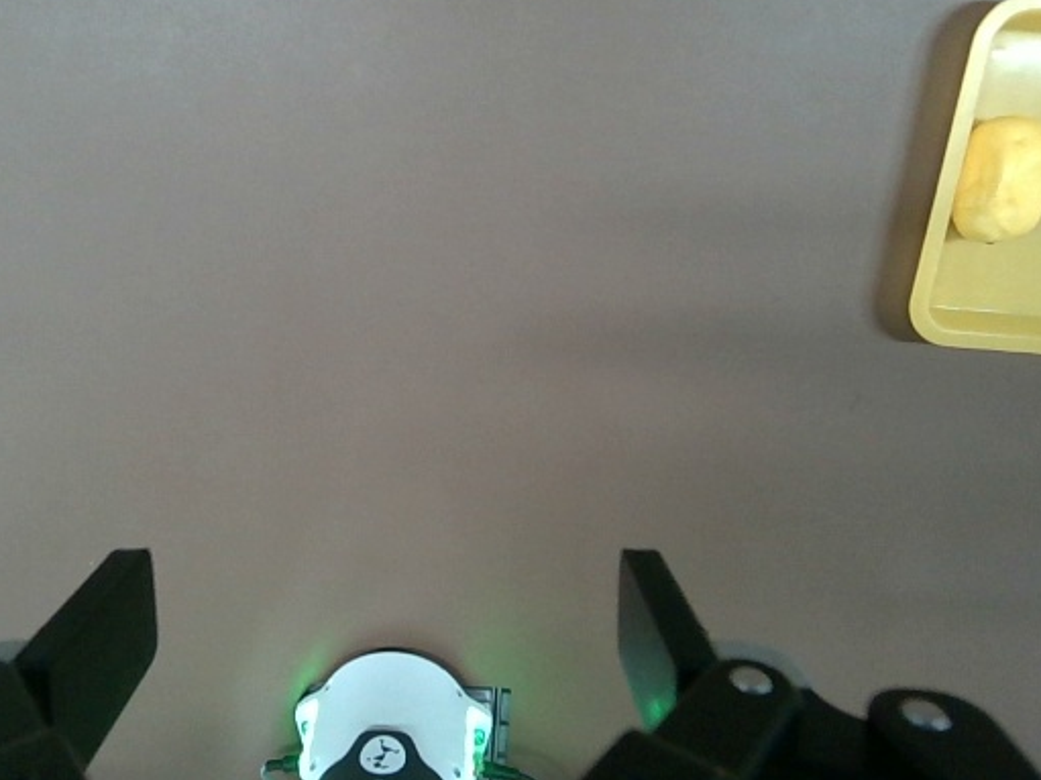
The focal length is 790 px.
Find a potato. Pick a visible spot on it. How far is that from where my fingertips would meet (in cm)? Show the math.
Where the fingertips would meet: at (388, 602), depth ~ 16.4 cm
Potato: at (1007, 180), depth ~ 58.7 cm
Ahead = object depth - fingertip depth = 58.7 - 16.4 = 42.3 cm
Right of the fingertips ~ 43.8 cm
Down from the fingertips ~ -15.5 cm
Distance = sqrt(ahead**2 + right**2 + down**2) = sqrt(42.3**2 + 43.8**2 + (-15.5)**2) = 62.8 cm
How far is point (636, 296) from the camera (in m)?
0.639
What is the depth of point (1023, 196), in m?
0.587
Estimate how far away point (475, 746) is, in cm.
72.5
